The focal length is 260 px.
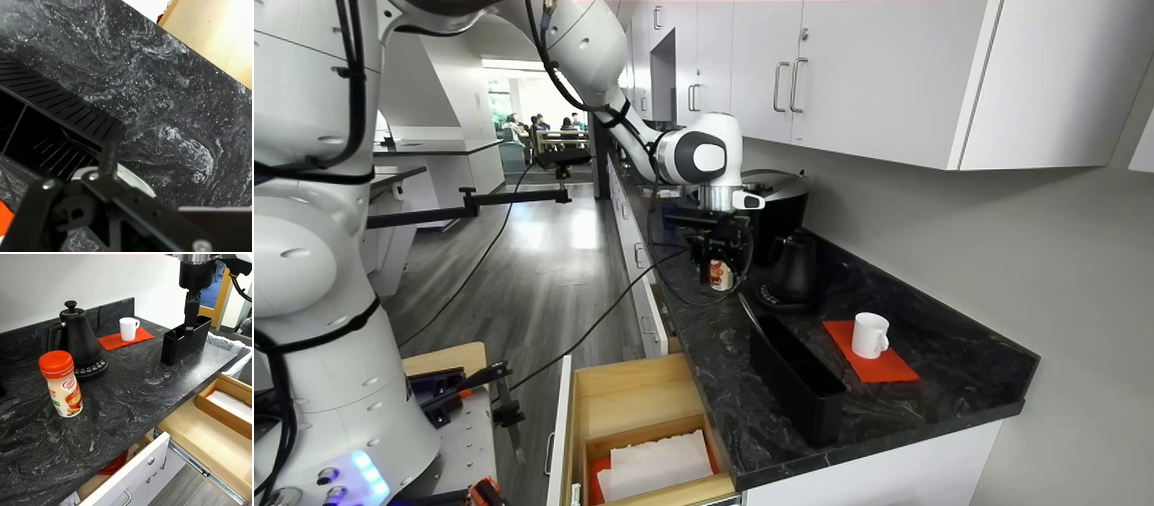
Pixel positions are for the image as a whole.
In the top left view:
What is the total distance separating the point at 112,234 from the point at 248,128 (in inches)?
11.03

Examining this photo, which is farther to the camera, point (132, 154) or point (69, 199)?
point (132, 154)

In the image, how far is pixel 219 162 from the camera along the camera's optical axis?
34.0 centimetres

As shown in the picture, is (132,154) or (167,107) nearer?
(167,107)

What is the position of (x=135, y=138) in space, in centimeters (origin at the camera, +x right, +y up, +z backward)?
(1.3, -1.7, -35.0)

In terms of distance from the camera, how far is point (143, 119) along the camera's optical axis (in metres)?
0.341

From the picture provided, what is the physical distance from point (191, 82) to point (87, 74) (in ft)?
0.439

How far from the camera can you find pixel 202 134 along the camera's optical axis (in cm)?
33.3

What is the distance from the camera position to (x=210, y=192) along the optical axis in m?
0.354

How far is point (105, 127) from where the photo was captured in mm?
287

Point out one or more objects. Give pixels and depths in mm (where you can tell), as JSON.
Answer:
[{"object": "fork", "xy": [137, 182]}, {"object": "dark counter", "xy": [179, 115], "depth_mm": 331}, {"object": "drawer", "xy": [211, 42], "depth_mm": 439}]

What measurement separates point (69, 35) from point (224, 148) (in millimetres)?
248

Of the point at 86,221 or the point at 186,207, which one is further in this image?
the point at 186,207

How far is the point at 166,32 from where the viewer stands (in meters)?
0.307

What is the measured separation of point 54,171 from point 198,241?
0.224 metres

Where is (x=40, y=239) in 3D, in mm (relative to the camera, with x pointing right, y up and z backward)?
(-27, -35, -81)

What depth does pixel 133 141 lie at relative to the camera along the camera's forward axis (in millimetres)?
351

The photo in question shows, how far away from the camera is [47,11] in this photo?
12.70 inches
